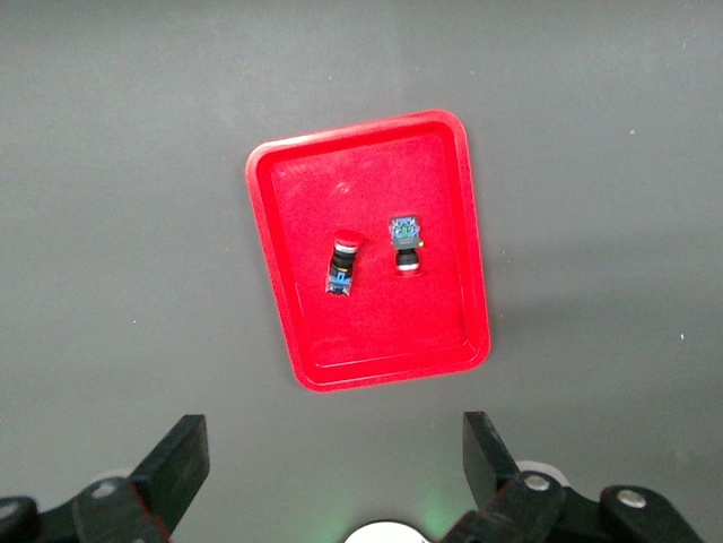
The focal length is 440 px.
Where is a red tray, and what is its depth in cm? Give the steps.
Position in the image: (400, 328)
Edges: (350, 127), (400, 380)
Apparent span = √((400 - 350)² + (380 - 127)²) = 258 px
Real span ≈ 33.2 cm
Depth = focal length × real span / apparent span = 440 × 33.2 / 258 = 56.6 cm
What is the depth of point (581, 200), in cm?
55.2
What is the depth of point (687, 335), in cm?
59.6
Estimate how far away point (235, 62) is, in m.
0.51
